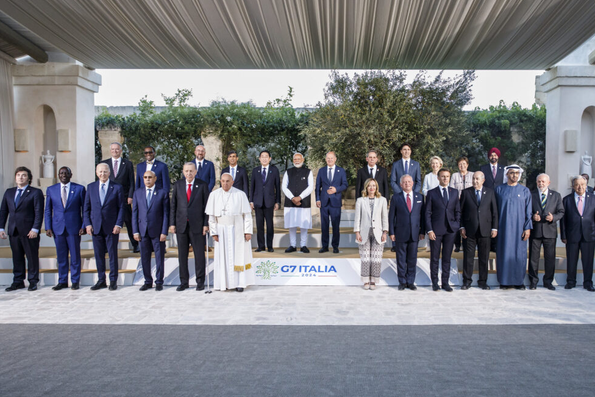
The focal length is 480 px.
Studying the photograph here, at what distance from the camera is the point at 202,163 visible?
781 cm

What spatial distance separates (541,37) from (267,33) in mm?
4547

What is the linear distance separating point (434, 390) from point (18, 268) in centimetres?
585

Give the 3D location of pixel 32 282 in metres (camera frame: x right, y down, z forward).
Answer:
(-3.60, 1.13, 6.48)

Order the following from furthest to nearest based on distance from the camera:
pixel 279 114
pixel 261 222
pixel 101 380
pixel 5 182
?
1. pixel 279 114
2. pixel 5 182
3. pixel 261 222
4. pixel 101 380

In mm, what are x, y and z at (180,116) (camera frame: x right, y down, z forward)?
(-2806, -1979, 11454)

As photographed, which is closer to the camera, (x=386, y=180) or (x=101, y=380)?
(x=101, y=380)

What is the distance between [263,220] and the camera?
7646 mm

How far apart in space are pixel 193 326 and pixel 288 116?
748cm

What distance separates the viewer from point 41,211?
256 inches

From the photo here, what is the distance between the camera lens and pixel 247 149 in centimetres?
1140

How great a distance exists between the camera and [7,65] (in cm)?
944

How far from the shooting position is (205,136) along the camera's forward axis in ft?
37.3

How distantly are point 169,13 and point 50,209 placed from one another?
10.8 feet

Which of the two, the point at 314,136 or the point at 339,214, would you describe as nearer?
the point at 339,214

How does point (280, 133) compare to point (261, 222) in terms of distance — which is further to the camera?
point (280, 133)

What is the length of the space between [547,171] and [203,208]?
712cm

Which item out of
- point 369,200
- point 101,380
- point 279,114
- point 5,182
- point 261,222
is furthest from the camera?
point 279,114

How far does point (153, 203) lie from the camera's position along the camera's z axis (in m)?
6.43

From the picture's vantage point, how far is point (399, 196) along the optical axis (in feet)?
21.1

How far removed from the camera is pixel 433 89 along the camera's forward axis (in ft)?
30.3

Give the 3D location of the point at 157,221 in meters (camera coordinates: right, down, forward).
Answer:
(-1.89, 0.31, 6.43)

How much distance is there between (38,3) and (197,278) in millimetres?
4415
